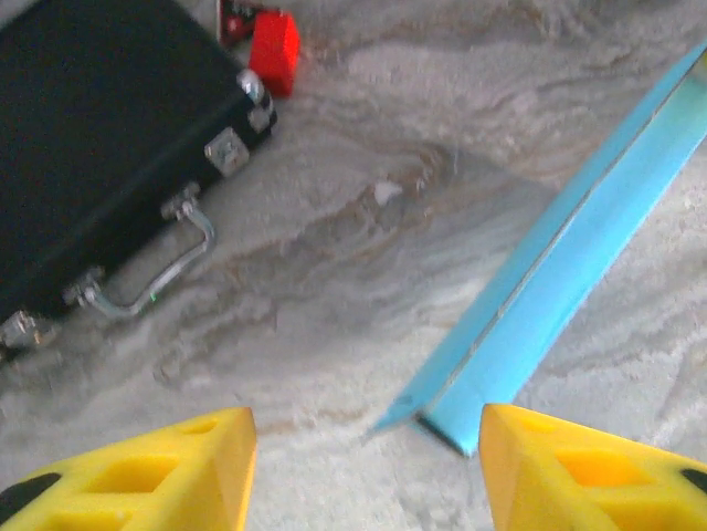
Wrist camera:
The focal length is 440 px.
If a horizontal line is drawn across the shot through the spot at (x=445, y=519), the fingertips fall above it.
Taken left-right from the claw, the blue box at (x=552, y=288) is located 7 cm right.
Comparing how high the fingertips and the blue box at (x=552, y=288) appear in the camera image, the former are lower.
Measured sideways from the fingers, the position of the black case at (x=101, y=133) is 19 cm left.
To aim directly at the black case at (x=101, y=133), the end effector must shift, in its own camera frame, up.
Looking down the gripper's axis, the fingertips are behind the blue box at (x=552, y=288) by 8 cm.
